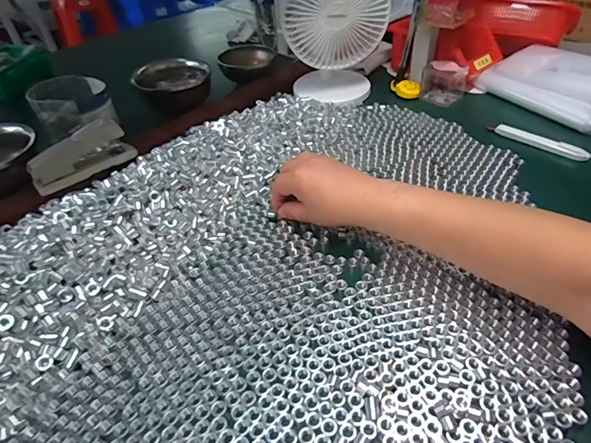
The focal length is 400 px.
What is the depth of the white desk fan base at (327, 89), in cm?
70.1
